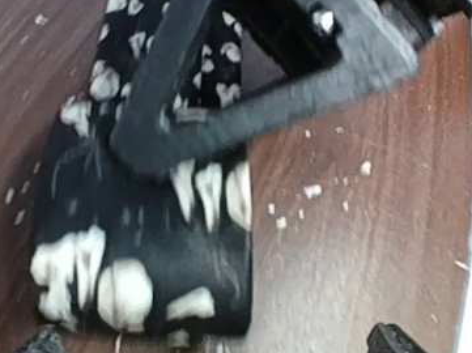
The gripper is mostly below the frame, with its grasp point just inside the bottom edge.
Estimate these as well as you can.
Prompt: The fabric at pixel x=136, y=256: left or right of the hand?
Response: Left.

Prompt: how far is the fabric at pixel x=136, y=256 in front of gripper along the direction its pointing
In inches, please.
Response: Approximately 1.2 inches.

